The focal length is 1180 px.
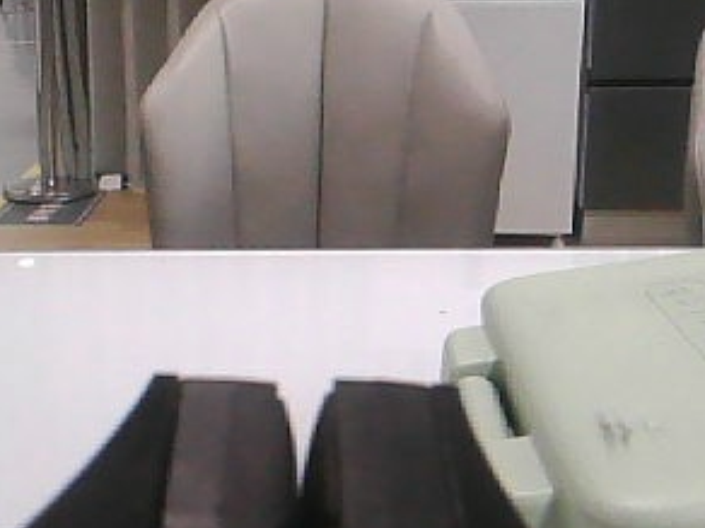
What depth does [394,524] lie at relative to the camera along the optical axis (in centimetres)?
9.0

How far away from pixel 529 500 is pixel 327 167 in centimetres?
129.4

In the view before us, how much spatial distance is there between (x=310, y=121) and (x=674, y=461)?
4.301ft

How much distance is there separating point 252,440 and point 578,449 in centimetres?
30.6

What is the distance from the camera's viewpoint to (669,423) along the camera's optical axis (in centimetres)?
39.9

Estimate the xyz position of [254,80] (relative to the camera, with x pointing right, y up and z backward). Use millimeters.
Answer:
(-135, 254, -1623)

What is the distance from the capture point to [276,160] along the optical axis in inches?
64.70

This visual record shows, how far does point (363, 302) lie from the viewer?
83.2 centimetres

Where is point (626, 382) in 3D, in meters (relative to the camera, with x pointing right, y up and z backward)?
(0.099, -0.042, -0.436)

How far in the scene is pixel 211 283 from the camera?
87.0 centimetres

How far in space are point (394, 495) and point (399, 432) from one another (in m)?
0.011

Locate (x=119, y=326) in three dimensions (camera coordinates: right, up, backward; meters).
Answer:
(-0.155, -0.042, -0.784)

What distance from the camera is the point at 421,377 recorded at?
0.710 meters

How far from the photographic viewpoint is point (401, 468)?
98 mm

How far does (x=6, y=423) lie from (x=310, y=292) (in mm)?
270

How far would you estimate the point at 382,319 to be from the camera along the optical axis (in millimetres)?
801

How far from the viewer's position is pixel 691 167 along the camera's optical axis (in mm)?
1304

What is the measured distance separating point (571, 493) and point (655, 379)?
0.077 meters
